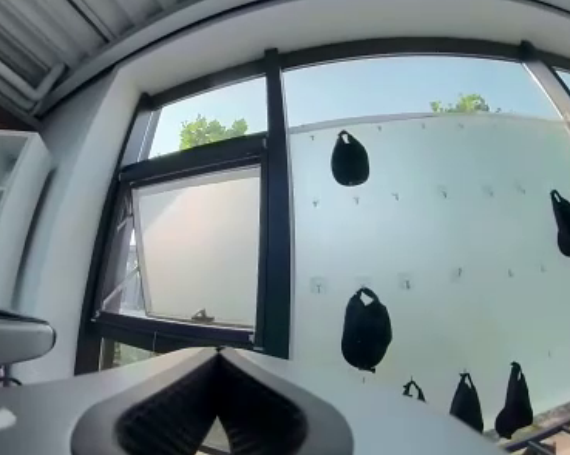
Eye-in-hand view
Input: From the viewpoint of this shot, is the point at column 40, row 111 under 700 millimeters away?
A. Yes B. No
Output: B. No
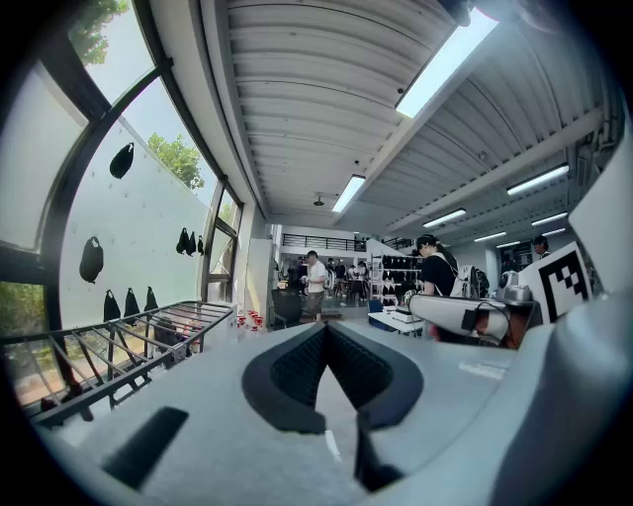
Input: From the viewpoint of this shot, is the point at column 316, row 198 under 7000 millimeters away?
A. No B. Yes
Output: B. Yes
